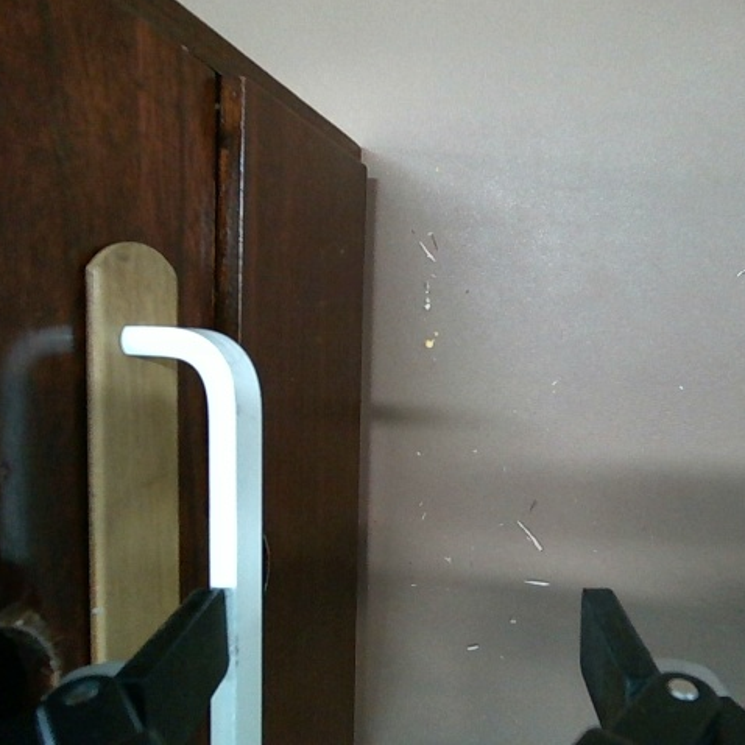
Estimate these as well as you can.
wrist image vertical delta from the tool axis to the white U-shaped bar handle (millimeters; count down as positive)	-65
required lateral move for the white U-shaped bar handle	left
